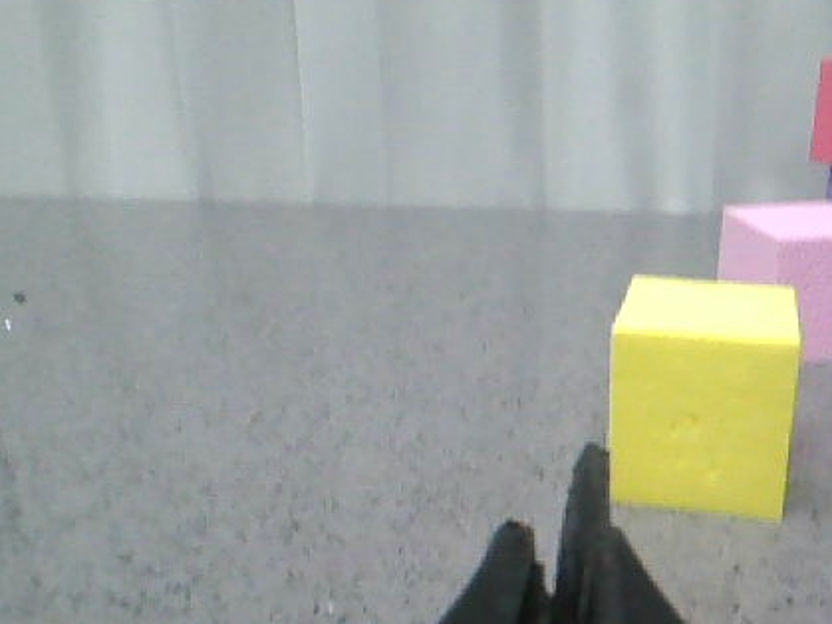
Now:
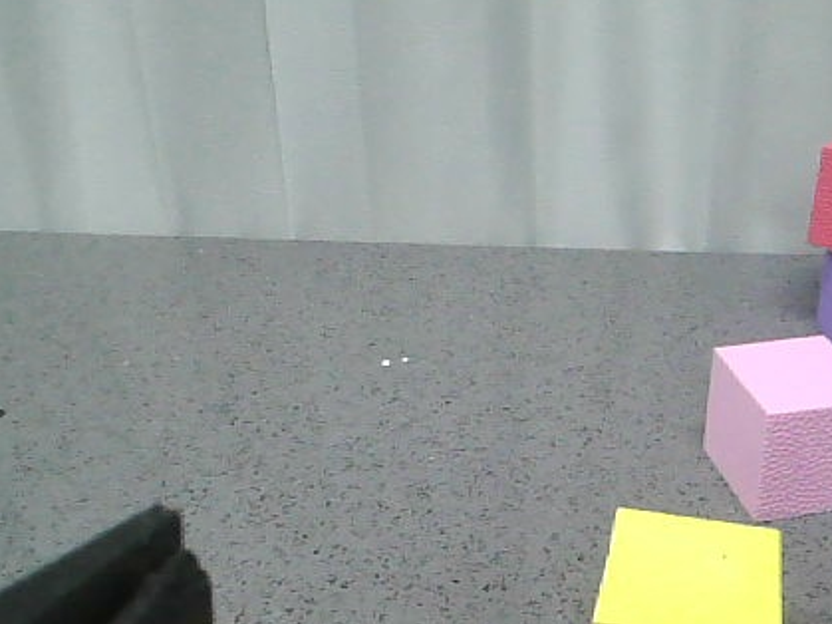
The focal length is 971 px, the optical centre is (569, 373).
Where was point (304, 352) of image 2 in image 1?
[321, 270]
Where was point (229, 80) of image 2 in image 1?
[255, 49]
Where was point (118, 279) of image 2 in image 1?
[140, 228]
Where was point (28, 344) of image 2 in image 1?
[52, 265]
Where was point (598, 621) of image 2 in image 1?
[617, 332]
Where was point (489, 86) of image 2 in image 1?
[501, 51]
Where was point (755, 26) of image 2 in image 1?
out of view
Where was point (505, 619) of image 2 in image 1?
[521, 424]
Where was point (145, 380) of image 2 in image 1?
[165, 285]
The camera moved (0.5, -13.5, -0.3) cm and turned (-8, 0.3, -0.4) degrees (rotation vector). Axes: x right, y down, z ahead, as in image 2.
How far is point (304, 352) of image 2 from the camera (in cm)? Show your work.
In image 1: (321, 270)
Lens distortion: small
Without the rotation = (321, 270) rotated by (8, -0.3, 0.4) degrees = (310, 128)
Disparity in y = 128 - 352 = -224 px
Pixels from centre = 128 - 373 = -245 px
Depth = (focal length × move down - pixels from centre × move ahead) / disparity = (971 × (-13.5) - (-245) × (-0.3)) / (-224) = (-13108.5 - 73.5) / (-224) = -13182 / (-224) = 58.8 cm
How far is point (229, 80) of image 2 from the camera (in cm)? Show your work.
In image 1: (255, 49)
Lens distortion: small
Without the rotation = (255, 49) rotated by (8, -0.3, 0.4) degrees = (233, -113)
Disparity in y = -113 - 80 = -193 px
Pixels from centre = -113 - 373 = -486 px
Depth = (focal length × move down - pixels from centre × move ahead) / disparity = (971 × (-13.5) - (-486) × (-0.3)) / (-193) = (-13108.5 - 145.8) / (-193) = -13254.3 / (-193) = 68.7 cm
